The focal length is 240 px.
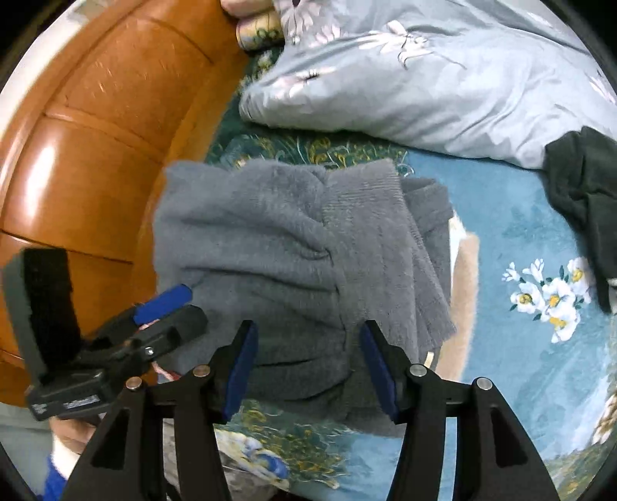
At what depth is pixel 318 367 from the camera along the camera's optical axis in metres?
0.117

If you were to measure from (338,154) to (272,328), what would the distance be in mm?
391

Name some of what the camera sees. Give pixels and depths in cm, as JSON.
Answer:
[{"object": "grey sweater", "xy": [293, 262], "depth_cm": 11.6}]

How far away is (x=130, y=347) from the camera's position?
93mm

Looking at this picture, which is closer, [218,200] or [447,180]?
[218,200]

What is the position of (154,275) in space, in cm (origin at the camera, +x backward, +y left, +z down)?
(-52.6, 40.2, 3.6)

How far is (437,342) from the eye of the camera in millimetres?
122

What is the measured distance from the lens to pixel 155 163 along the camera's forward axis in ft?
1.533

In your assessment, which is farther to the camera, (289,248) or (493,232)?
(493,232)

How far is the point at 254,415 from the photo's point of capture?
15.80 inches

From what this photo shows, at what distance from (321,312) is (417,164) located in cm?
35.2

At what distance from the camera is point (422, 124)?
0.982ft

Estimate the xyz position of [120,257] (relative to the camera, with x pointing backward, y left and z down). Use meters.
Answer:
(-0.431, 0.444, -0.011)

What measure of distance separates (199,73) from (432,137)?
657 millimetres

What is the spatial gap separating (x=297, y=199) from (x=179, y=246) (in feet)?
0.292

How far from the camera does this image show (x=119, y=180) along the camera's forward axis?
390 mm

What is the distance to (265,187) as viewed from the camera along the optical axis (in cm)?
11.6

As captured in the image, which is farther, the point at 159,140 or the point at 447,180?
the point at 159,140
